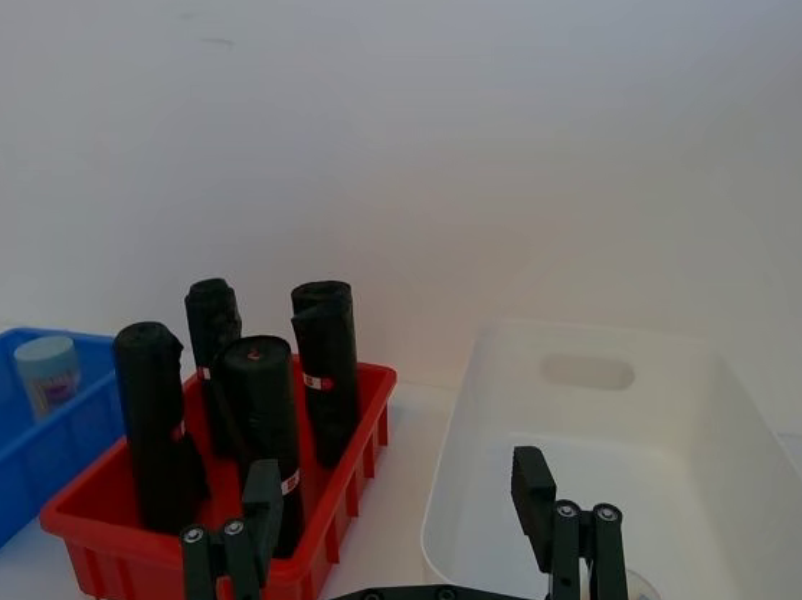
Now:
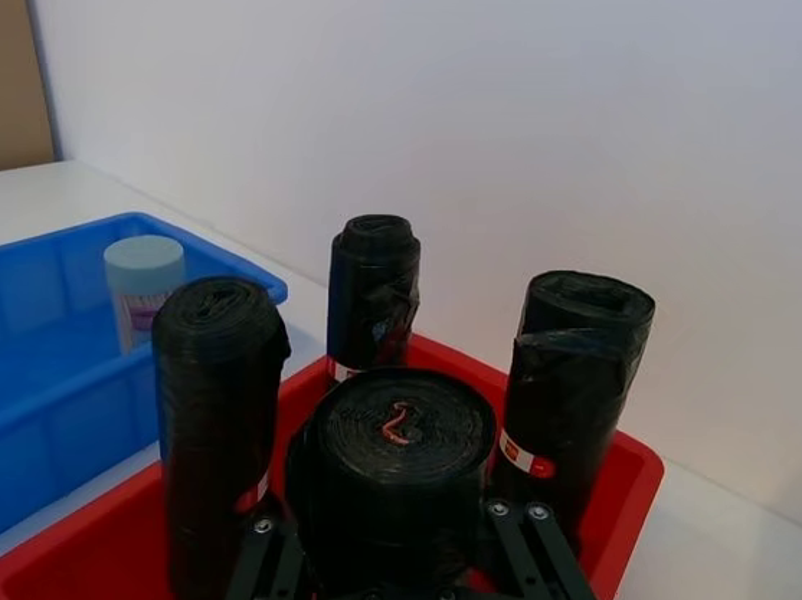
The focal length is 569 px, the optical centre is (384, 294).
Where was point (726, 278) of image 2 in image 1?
[409, 270]
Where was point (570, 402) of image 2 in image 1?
[325, 342]
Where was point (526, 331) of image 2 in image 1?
[294, 314]
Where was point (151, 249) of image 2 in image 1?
[49, 345]
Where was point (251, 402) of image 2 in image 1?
[170, 374]
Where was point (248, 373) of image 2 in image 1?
[166, 359]
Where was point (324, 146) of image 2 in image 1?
[152, 249]
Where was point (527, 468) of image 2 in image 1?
[319, 386]
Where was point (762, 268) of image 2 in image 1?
[422, 260]
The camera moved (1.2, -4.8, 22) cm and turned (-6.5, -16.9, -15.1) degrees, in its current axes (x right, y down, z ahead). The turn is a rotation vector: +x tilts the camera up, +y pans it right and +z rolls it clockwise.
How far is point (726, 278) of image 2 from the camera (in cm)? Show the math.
In image 1: (409, 270)
Lens distortion: small
With the camera's turn undone = (409, 270) rotated by (6.5, 16.9, 15.1) degrees = (599, 233)
Parallax in x = 599 - 726 = -127 px
Pixels from centre = 599 - 384 = 215 px
Depth = (focal length * move right - pixels from centre * move ahead) / parallax = (569 * 1.2 - 215 * 22) / (-127) = (682.8 - 4730) / (-127) = -4047.2 / (-127) = 31.9 cm
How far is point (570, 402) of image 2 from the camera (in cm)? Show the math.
In image 1: (325, 342)
Lens distortion: small
With the camera's turn undone = (325, 342) rotated by (6.5, 16.9, 15.1) degrees = (490, 283)
Parallax in y = 283 - 402 = -119 px
Pixels from centre = 283 - 294 = -11 px
Depth = (focal length * move down - pixels from centre * move ahead) / parallax = (569 * (-4.8) - (-11) * 22) / (-119) = (-2731.2 - (-242)) / (-119) = -2489.2 / (-119) = 20.9 cm
